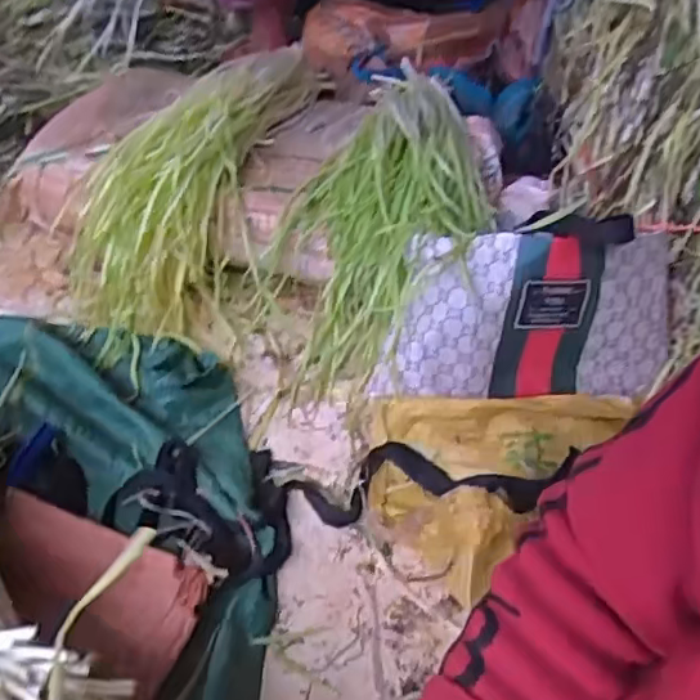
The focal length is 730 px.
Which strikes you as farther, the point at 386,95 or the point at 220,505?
the point at 386,95

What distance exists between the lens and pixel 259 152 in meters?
1.092

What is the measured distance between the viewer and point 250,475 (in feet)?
2.673

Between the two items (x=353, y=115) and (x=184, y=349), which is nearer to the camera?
(x=184, y=349)

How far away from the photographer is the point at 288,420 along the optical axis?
0.884 meters

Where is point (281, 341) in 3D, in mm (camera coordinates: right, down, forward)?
(-94, -11, 998)

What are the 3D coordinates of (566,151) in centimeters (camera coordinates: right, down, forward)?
(29.6, -27.2, 99.9)

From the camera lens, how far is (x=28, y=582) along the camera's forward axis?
708 mm

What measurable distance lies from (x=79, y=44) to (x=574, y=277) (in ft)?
4.145

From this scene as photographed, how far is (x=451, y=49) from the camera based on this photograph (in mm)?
1382

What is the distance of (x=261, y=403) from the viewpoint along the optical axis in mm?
897

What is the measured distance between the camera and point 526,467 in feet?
2.733

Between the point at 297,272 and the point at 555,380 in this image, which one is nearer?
the point at 555,380

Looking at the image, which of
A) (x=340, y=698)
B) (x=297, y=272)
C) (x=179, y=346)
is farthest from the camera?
(x=297, y=272)

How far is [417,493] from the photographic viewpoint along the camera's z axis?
80.1 centimetres

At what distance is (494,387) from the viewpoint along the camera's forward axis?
842 millimetres

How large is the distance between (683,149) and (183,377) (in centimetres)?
63.4

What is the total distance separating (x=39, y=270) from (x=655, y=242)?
87.1 cm

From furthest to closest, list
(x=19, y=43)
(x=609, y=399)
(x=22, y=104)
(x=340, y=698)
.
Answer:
(x=19, y=43) > (x=22, y=104) > (x=609, y=399) > (x=340, y=698)

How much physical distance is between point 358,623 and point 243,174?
0.619m

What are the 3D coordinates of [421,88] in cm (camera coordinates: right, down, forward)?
(11.3, -41.5, 115.7)

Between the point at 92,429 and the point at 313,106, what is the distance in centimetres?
65.4

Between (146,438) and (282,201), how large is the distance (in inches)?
14.98
